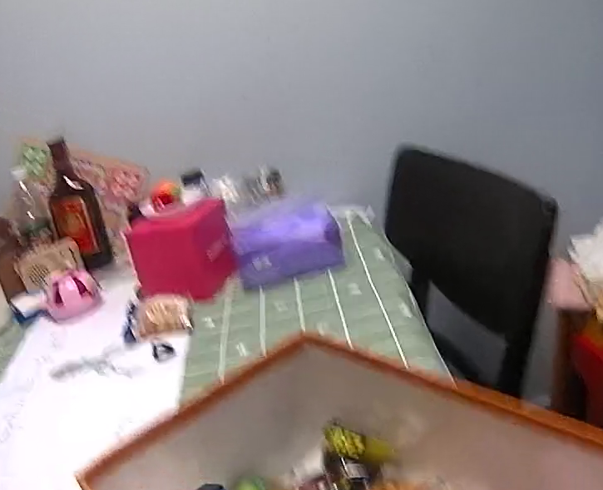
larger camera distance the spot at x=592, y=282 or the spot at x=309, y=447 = The spot at x=592, y=282.
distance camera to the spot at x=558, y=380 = 1.124m.
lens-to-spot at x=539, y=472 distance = 0.348m.
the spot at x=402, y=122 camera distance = 1.124m.
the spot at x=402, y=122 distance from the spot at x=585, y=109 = 0.370m.
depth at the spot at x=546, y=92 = 1.115m.
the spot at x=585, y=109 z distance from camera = 1.128m.
